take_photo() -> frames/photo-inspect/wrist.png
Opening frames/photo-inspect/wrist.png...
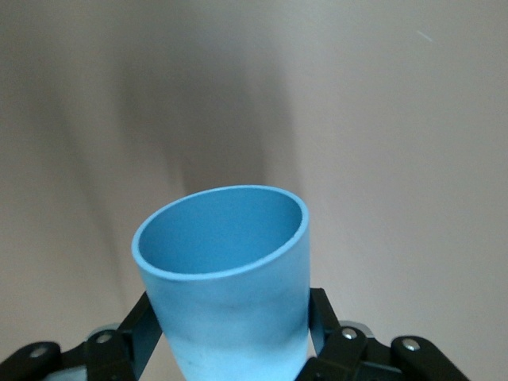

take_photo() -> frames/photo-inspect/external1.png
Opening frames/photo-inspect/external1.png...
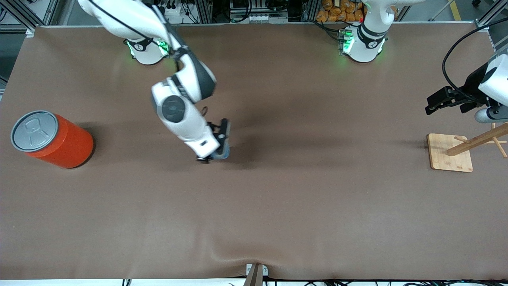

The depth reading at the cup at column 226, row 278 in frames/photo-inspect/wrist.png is 4.3 inches.
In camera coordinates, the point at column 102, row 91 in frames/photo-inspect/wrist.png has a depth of 9.8 inches.
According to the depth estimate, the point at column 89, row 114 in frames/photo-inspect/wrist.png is 10.0 inches from the camera.
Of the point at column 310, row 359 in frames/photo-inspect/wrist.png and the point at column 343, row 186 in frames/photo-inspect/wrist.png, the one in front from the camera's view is the point at column 310, row 359 in frames/photo-inspect/wrist.png.
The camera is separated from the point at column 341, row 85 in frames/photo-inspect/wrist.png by 9.4 inches.
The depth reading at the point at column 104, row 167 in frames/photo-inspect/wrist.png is 10.2 inches.
